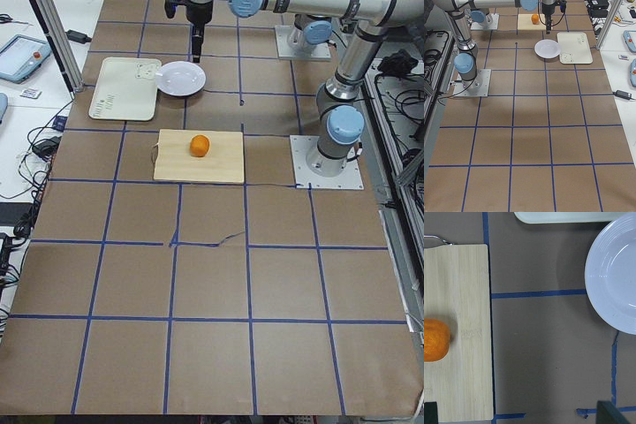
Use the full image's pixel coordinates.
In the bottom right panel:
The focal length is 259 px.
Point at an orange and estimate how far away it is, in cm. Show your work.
Pixel: (426, 340)
Endpoints: (428, 318), (428, 361)
Size in pixels = 361 - 318 = 43 px
True size ~ 7.2 cm
Depth = focal length * true size / size in pixels = 259 * 7.2 / 43 = 43.4 cm
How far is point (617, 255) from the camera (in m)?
0.48
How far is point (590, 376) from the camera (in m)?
0.51
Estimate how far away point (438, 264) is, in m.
0.46
